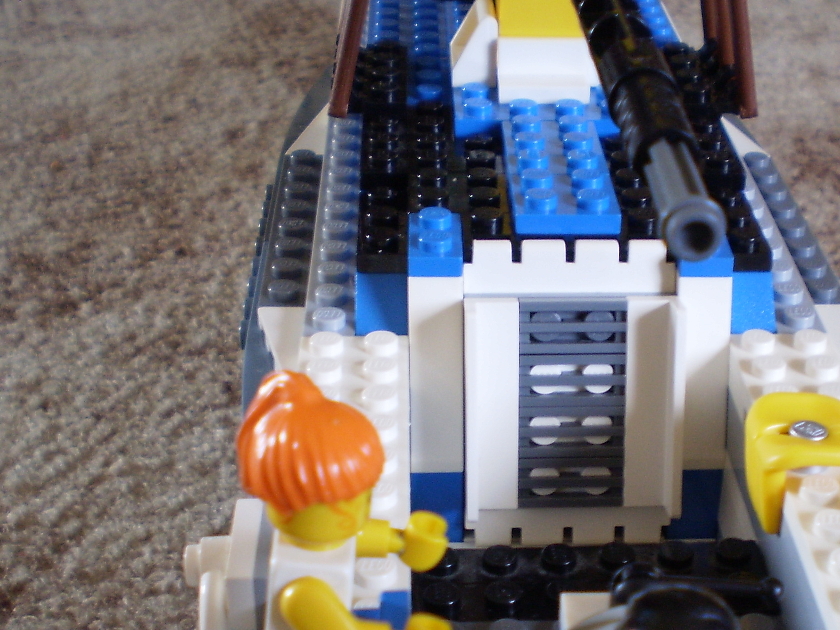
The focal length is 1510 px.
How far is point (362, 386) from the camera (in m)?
0.20
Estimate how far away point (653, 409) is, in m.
0.22
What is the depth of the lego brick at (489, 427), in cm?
22.4
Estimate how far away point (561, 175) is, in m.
0.24
